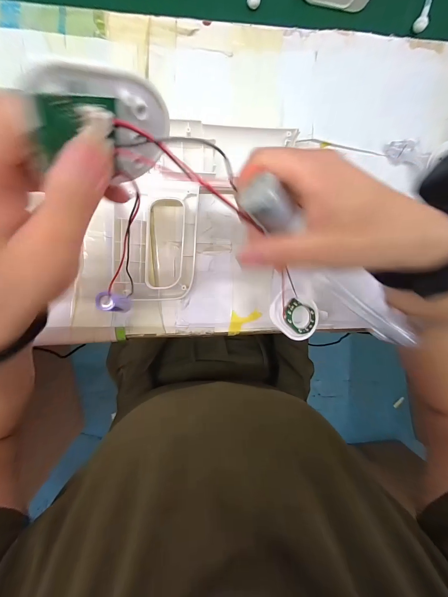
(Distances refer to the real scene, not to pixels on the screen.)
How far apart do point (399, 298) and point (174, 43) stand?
1.111 ft

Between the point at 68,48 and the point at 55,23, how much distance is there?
27 mm

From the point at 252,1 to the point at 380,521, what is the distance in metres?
0.494

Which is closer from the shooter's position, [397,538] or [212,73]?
[397,538]

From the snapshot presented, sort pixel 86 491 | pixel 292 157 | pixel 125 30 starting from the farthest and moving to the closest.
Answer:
pixel 125 30, pixel 86 491, pixel 292 157

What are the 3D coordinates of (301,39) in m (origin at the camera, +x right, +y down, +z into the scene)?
(0.085, -0.284, 0.274)

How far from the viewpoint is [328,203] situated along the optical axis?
14.5cm

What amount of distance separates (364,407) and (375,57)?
1211 mm

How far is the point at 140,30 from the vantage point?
0.863 ft

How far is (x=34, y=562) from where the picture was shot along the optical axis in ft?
0.477

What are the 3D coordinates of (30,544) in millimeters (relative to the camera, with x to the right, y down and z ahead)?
(-120, 153, 155)

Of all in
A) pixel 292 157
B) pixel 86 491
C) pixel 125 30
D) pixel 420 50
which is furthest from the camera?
pixel 420 50

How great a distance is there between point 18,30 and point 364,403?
1402mm

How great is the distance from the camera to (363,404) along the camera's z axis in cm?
111.3

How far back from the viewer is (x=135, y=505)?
0.163 meters

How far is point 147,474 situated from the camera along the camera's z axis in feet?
0.589

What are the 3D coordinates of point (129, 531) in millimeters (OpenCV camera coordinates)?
(-57, 141, 151)

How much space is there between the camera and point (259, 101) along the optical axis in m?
0.279

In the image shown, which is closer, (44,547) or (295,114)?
(44,547)

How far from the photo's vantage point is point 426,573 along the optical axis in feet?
0.459

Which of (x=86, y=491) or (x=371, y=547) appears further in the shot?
(x=86, y=491)

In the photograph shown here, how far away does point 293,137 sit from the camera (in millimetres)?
268

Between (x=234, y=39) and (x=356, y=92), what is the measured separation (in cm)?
14.7
